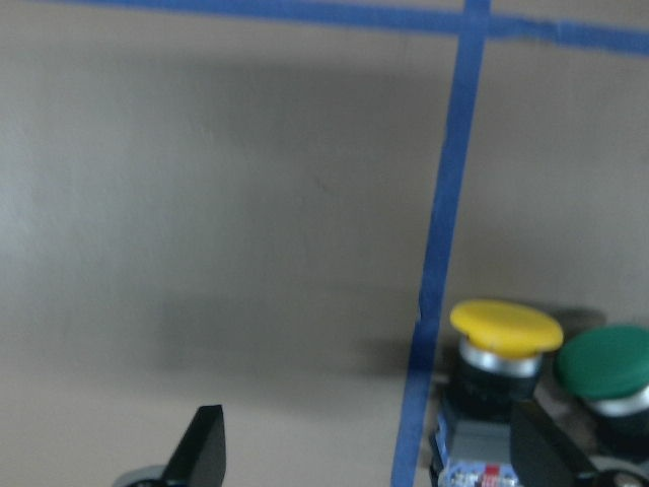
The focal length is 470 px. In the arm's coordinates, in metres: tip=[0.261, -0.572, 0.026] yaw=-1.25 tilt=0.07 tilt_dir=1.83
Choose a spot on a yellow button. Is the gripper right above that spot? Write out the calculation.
Yellow button: at (510, 330)
Where the gripper would land: (363, 371)
Offset right in the picture ~ 0.057 m
Offset up in the picture ~ 0.022 m
Picture right, in the arm's axes = (cos(yaw), sin(yaw)) = (cos(-1.25), sin(-1.25)) = (0.315, -0.949)
Picture up, in the arm's axes = (-sin(yaw), cos(yaw)) = (0.949, 0.315)
Move = offset right * picture right + offset up * picture up = 0.057 * (0.315, -0.949) + 0.022 * (0.949, 0.315) = (0.039, -0.047) m
New position = tip + move = (0.261, -0.572) + (0.039, -0.047) = (0.300, -0.619) m
Distance to move = sqrt(0.039**2 + (-0.047)**2) = 0.061 m
Lined up (within 0.02 m)? 0.061 >= 0.02, so no
